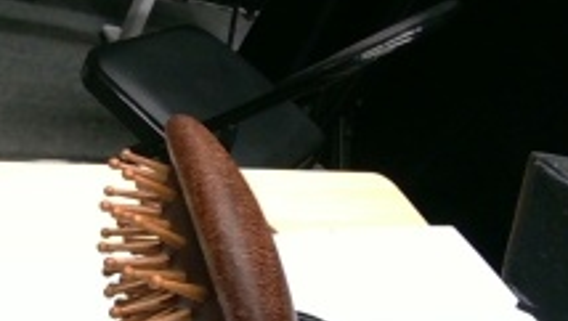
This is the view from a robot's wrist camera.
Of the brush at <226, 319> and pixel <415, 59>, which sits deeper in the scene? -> That's pixel <415, 59>.
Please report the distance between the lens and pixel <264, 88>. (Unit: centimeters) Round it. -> 118 cm, roughly.
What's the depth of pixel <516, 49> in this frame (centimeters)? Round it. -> It's 135 cm away.
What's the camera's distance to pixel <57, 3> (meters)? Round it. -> The camera is 1.88 m from pixel <57, 3>.
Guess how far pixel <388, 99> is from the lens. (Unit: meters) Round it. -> 1.54 m.
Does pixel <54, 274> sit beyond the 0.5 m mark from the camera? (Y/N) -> N
